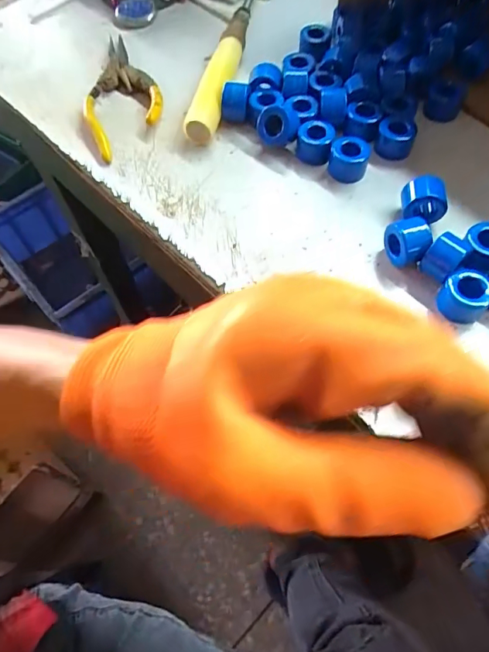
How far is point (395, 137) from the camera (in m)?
0.340
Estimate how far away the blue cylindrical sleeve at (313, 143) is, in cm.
34.6
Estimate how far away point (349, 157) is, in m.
0.324
